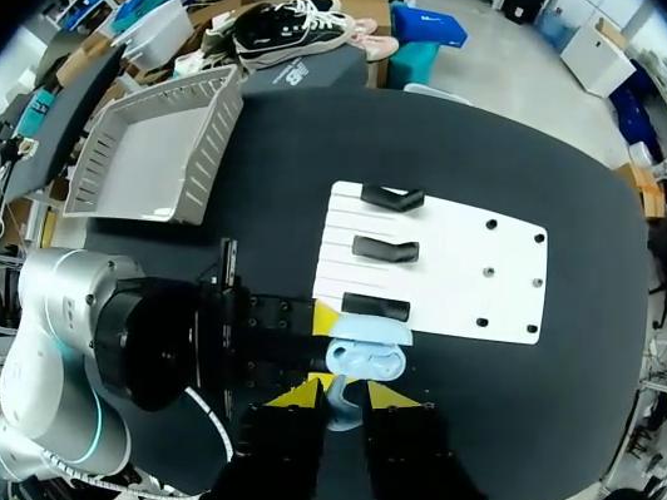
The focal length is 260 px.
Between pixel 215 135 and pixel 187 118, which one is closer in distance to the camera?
pixel 215 135

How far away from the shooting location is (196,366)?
152 mm

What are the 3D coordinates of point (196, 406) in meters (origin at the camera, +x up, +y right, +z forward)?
(-0.212, -0.198, 0.287)

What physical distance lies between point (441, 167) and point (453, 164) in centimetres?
1.8

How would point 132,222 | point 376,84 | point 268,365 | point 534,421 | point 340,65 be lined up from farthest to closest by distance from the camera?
point 376,84 → point 340,65 → point 132,222 → point 534,421 → point 268,365

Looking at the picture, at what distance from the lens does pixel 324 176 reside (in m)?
0.328

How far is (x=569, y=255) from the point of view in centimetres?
27.6

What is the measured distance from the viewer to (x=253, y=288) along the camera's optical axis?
309mm

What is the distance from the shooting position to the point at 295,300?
0.160 m

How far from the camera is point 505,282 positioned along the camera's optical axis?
273 mm

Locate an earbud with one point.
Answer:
[339, 409]

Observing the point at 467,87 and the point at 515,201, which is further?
the point at 467,87

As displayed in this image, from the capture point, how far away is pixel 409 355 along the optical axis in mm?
277

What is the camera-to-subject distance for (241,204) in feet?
1.089

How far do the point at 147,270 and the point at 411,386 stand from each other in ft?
1.329

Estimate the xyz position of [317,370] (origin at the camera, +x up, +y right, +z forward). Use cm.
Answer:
(-7.6, -1.0, 15.5)

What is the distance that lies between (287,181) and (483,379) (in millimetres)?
355

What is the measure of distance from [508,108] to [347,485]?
1.807 meters
